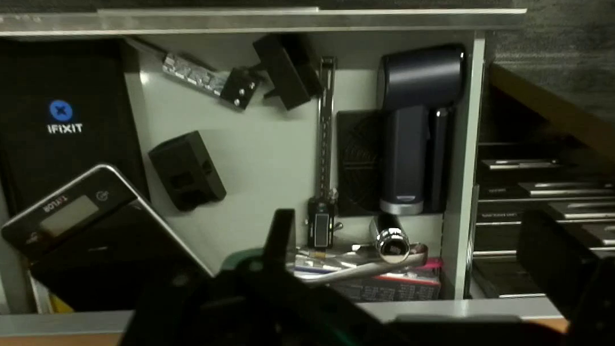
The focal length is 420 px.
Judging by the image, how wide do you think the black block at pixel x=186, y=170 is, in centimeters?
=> 5.5
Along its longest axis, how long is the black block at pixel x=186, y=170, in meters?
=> 0.079
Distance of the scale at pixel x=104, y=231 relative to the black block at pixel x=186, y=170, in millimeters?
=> 120
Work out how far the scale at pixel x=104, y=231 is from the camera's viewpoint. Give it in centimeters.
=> 45.5
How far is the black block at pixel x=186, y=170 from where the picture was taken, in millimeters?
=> 432
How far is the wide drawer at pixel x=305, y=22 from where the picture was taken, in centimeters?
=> 37.2
